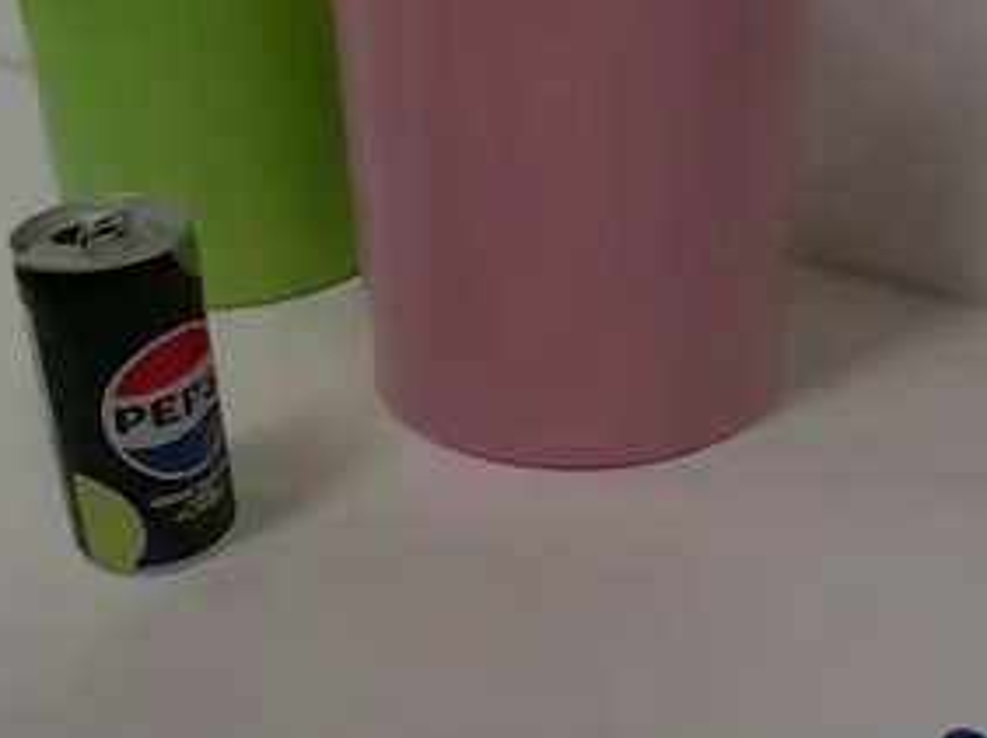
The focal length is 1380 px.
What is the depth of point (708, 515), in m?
0.426
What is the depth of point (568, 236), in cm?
41.5
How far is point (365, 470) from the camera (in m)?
0.461
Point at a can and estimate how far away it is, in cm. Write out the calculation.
Pixel: (117, 323)
Edge pixels: (95, 199), (156, 565)
Apparent size = √((156 − 95)² + (565 − 199)²) = 371 px
True size ≈ 11.1 cm
Depth = focal length × true size ÷ apparent size = 1380 × 11.1 ÷ 371 = 41.3 cm
